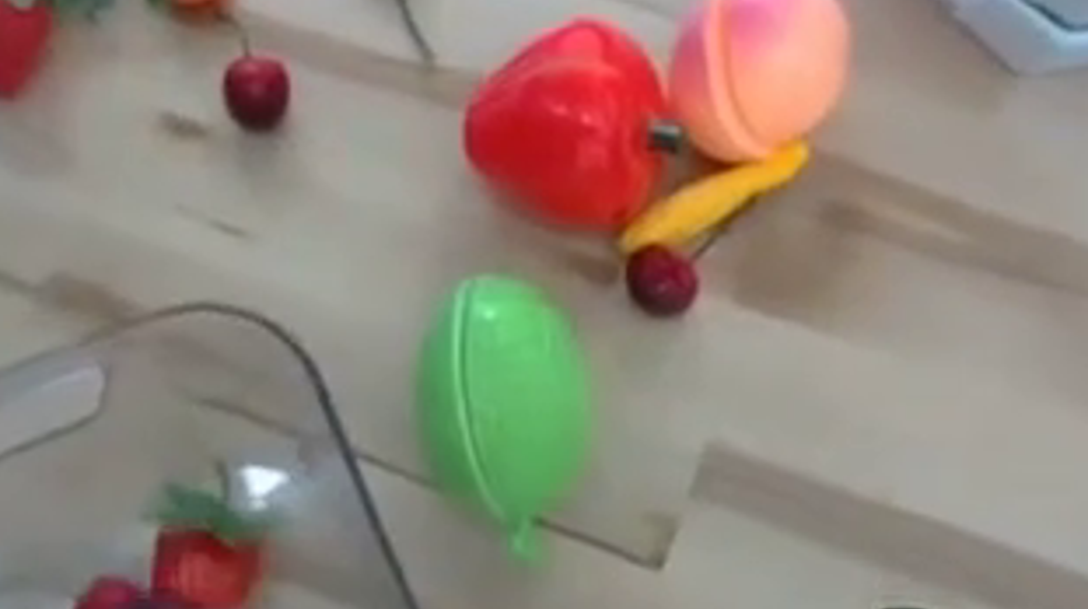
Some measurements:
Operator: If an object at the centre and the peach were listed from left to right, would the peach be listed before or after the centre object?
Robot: after
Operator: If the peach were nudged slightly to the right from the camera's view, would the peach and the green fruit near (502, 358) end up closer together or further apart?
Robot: further apart
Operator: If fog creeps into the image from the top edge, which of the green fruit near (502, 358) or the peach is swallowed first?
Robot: the peach
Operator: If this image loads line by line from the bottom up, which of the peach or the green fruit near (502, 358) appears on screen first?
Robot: the green fruit
